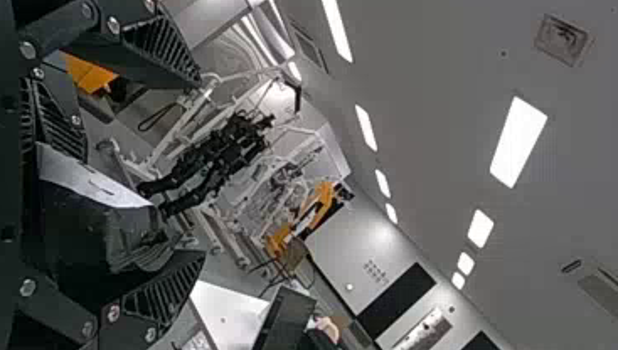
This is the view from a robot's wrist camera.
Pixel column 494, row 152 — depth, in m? 3.309 m.
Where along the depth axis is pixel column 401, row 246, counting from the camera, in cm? 791.4 cm.
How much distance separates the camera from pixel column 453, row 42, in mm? 2753 mm.
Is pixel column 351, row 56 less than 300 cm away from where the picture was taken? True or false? False.
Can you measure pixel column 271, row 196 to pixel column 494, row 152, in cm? 282.1 cm.
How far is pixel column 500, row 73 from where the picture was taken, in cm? 252.5 cm.
